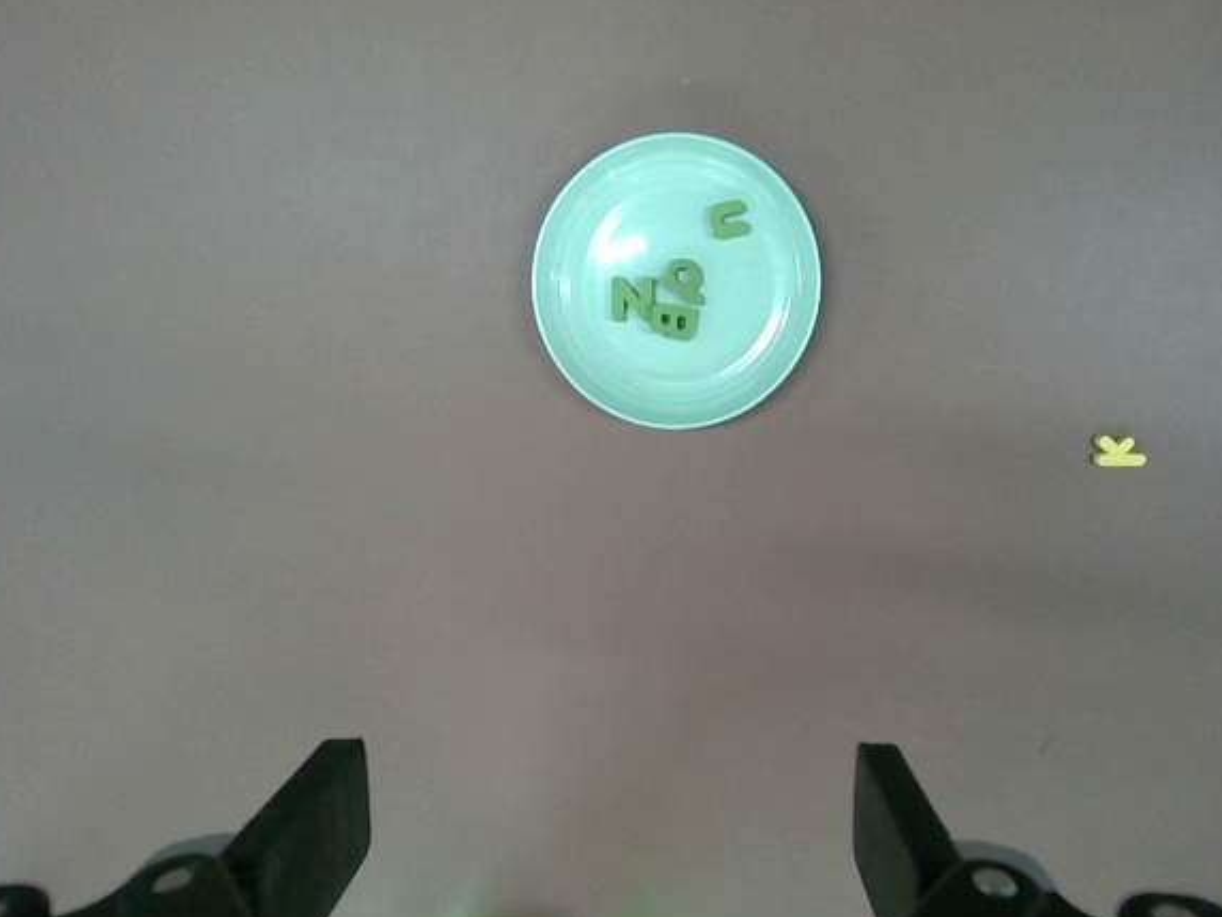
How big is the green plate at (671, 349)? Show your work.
True size ~ 19.9 cm
Edge pixels: (676, 135), (676, 428)
Size in pixels = 428 - 135 = 293 px
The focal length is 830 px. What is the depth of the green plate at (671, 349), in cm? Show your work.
Distance from the camera = focal length * true size / size in pixels = 830 * 19.9 / 293 = 56.4 cm
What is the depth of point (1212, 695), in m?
0.636
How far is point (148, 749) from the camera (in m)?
0.700
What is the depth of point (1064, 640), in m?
0.634
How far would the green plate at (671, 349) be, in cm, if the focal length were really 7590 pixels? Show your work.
Distance from the camera = focal length * true size / size in pixels = 7590 * 19.9 / 293 = 515.5 cm
